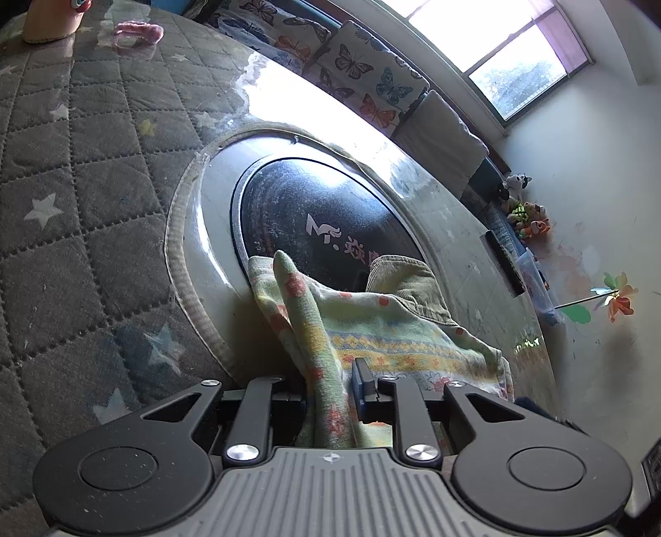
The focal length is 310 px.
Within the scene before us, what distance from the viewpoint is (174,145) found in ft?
0.619

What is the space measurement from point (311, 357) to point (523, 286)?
64.6 cm

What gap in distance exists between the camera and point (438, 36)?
5.833 feet

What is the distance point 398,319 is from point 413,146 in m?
1.722

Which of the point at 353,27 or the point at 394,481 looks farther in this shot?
the point at 353,27

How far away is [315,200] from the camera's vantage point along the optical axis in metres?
0.271

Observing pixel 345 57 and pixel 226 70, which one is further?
pixel 345 57

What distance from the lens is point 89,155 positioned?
136mm

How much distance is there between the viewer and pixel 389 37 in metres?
1.721

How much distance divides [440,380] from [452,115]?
1.858 metres

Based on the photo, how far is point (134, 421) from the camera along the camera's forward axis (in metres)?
0.063

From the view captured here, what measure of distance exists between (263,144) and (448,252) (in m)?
0.288

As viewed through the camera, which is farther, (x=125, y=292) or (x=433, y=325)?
(x=433, y=325)

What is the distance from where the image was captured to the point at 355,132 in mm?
425

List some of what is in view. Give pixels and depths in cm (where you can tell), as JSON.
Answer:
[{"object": "black round inset", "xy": [322, 223], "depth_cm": 26.0}, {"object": "quilted grey star-print cover", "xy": [83, 165]}, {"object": "pale green garment", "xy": [372, 330], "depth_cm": 19.3}, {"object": "pinwheel", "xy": [615, 301]}, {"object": "beige container", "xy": [49, 20]}]

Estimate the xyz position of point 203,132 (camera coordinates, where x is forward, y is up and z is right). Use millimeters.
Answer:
(215, 131, -109)

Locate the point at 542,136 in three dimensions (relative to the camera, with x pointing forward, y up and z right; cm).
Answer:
(193.9, 130.9, 178.5)

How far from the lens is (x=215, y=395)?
0.085 meters
